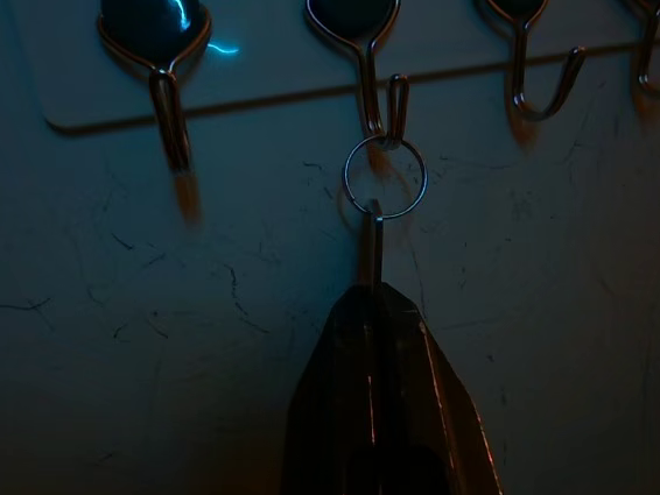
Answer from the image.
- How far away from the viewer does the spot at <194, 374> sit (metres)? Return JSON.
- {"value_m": 0.113}
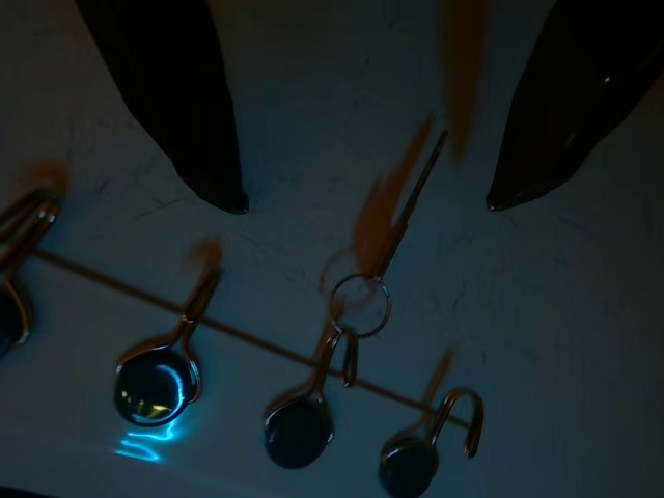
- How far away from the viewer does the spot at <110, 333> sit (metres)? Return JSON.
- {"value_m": 0.113}
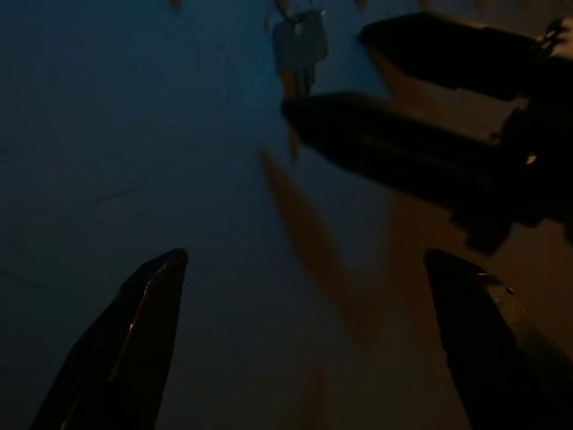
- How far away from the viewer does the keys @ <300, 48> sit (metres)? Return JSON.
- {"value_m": 0.170}
